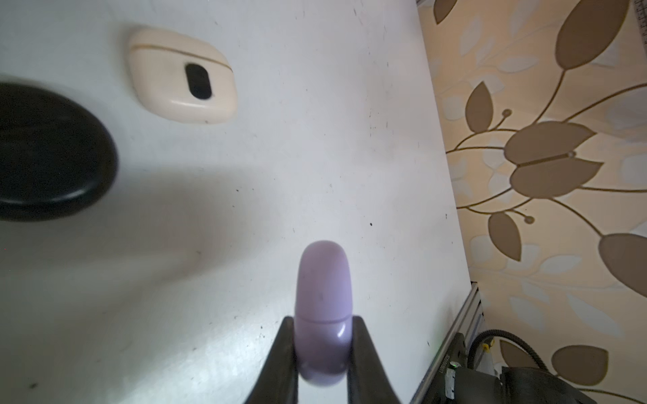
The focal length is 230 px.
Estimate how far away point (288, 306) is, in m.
0.171
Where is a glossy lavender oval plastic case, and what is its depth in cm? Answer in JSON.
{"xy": [321, 279], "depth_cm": 7.8}
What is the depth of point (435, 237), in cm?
41.2
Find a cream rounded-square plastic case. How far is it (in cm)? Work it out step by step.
Position in the image: (182, 75)
Opposite edges: (170, 120), (191, 37)
Span in pixels = √((191 - 170)² + (120 - 37)²) = 86 px
Actual span ≈ 4.7 cm
Distance from the camera = focal length · actual span / span in pixels = 230 · 4.7 / 86 = 12.6 cm
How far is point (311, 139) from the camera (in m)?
0.218
